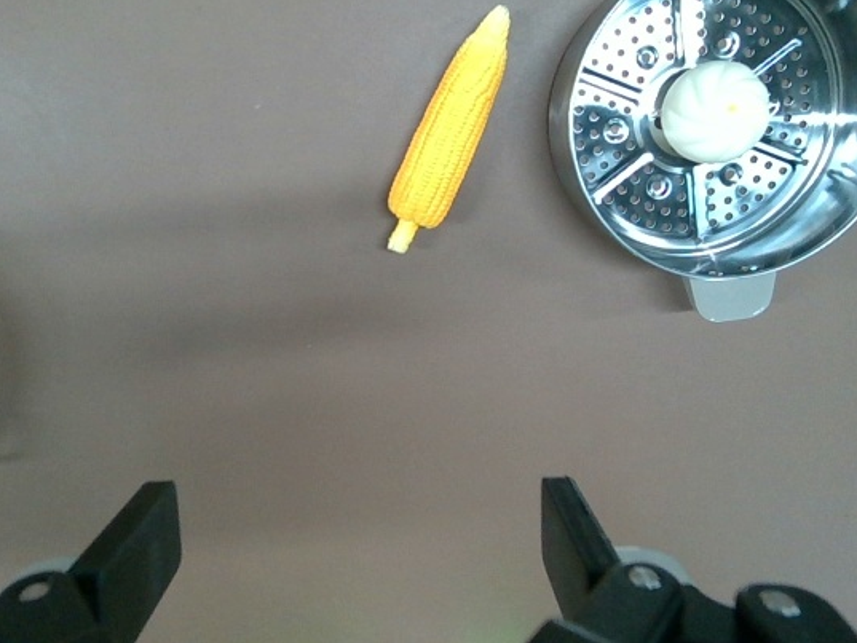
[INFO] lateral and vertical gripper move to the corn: 5.4 cm right / 13.2 cm up
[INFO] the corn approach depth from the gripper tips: 33.0 cm
